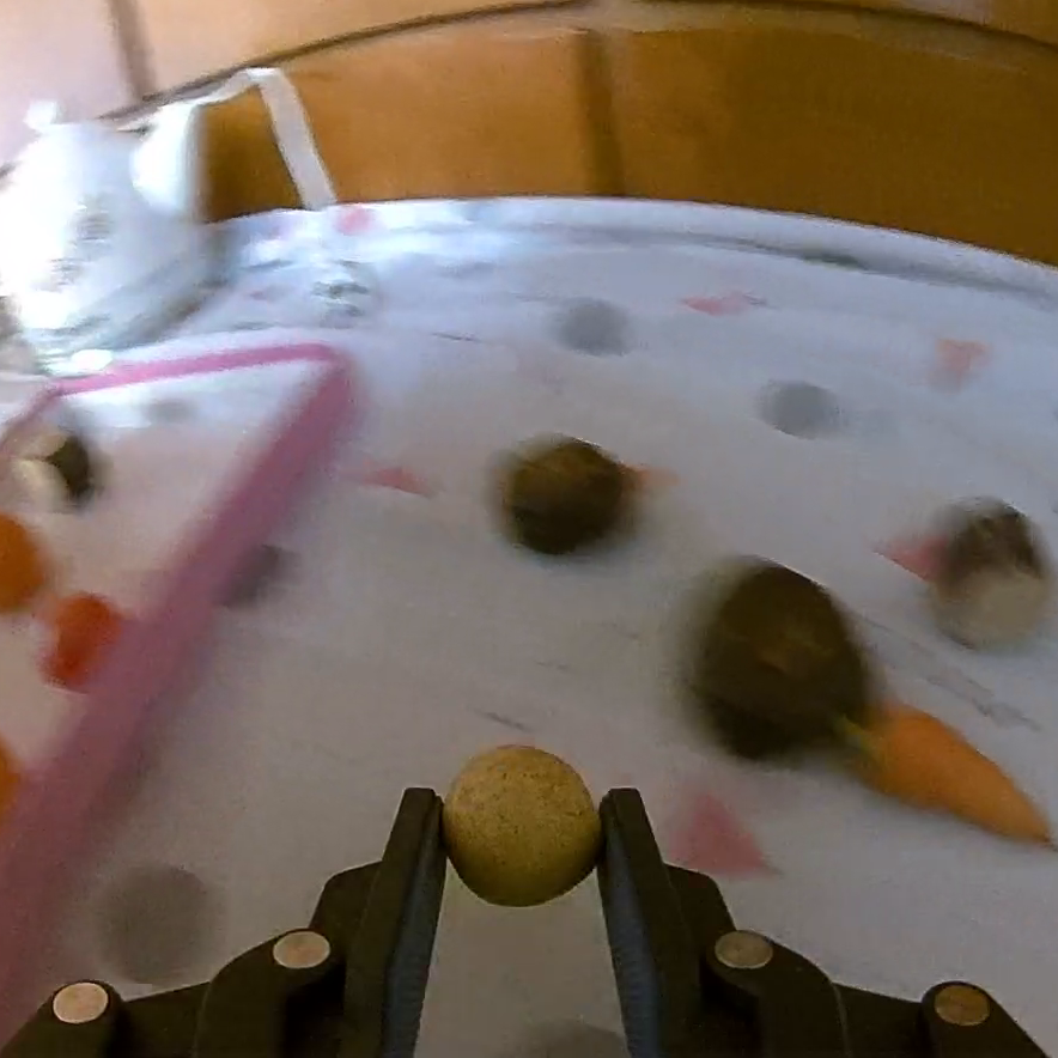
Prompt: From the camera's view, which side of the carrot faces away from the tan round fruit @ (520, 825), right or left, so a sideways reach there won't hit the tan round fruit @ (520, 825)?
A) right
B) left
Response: A

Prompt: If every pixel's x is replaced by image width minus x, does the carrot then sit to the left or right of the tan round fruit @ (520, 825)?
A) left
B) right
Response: A

